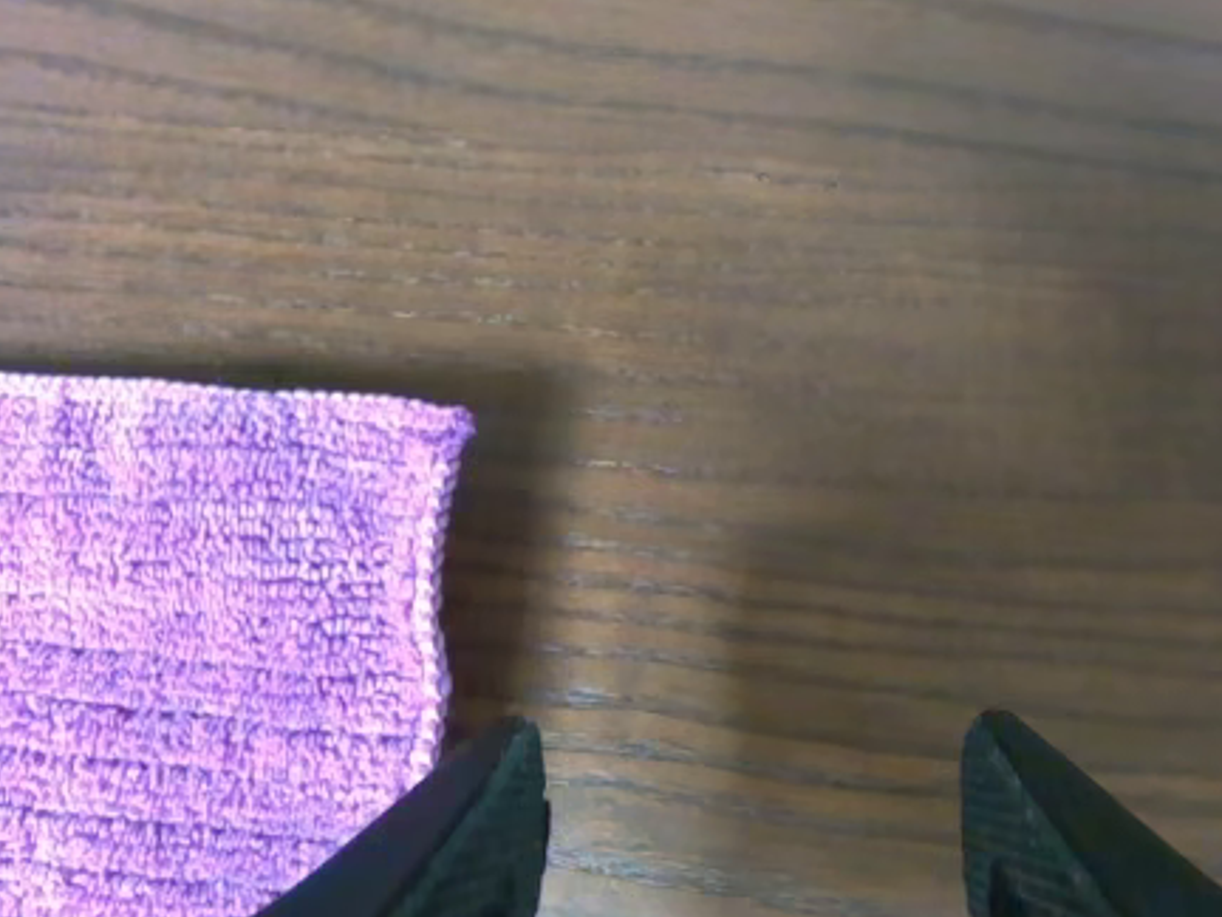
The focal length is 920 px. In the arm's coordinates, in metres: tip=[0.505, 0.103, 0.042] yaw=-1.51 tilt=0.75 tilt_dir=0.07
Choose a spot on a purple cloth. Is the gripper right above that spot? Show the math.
Purple cloth: pixel (148, 672)
Going straight down, the gripper lands at: (742, 779)
Error right in the image ≈ -0.089 m
Error up in the image ≈ 0.014 m
Image right, in the arm's axes = (cos(yaw), sin(yaw)) = (cos(-1.51), sin(-1.51)) = (0.061, -0.998)
Image up, in the arm's axes = (-sin(yaw), cos(yaw)) = (0.998, 0.061)
Move = error right × image right + error up × image up = -0.089 × (0.061, -0.998) + 0.014 × (0.998, 0.061) = (0.009, 0.090) m
Target = tip + move = (0.505, 0.103) + (0.009, 0.090) = (0.514, 0.193) m
Length of the move = √(0.009² + 0.090²) = 0.090 m
Lined up (within 0.02 m)? 0.090 ≥ 0.02, so no
